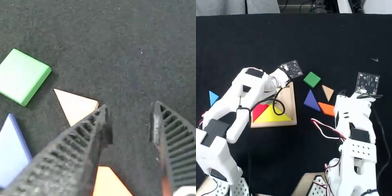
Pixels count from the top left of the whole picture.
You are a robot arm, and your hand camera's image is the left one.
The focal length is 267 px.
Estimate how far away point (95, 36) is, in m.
0.229
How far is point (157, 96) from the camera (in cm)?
20.5
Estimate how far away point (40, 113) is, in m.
0.201
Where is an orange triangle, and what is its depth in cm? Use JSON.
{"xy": [112, 191], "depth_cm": 17.4}
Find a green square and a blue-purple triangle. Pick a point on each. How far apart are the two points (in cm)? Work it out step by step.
Green square: at (18, 75), depth ≈ 20.4 cm
Blue-purple triangle: at (6, 152), depth ≈ 18.1 cm
Difference across the image ≈ 5.2 cm
Depth difference = 20.4 - 18.1 = 2.3 cm
Total distance = √(difference across the image² + depth difference²) = √(5.2² + 2.3²) = 5.7 cm
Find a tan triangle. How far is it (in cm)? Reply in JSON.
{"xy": [77, 105], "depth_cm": 19.6}
